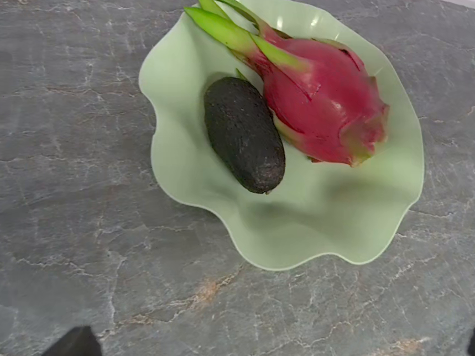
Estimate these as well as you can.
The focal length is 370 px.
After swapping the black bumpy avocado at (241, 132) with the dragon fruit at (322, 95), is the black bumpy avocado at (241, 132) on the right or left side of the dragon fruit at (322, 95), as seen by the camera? Right
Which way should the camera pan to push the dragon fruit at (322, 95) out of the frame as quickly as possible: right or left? Left
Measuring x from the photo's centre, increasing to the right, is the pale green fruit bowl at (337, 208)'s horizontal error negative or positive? Positive
